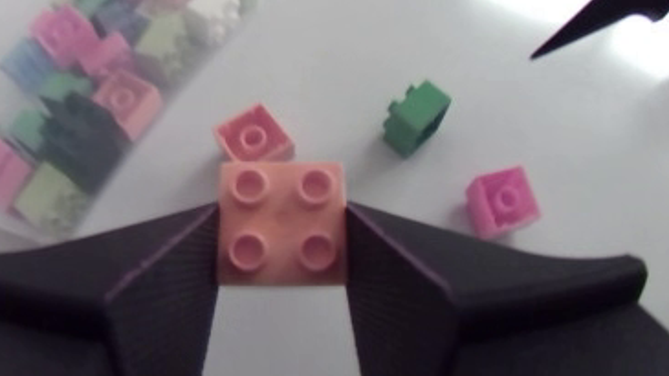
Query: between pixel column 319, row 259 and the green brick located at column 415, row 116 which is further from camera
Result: The green brick located at column 415, row 116 is further away.
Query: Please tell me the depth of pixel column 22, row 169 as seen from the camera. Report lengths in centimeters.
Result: 15.8 cm from the camera.
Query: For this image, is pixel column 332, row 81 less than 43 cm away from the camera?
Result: Yes
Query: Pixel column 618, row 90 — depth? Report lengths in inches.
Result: 10.7 in.
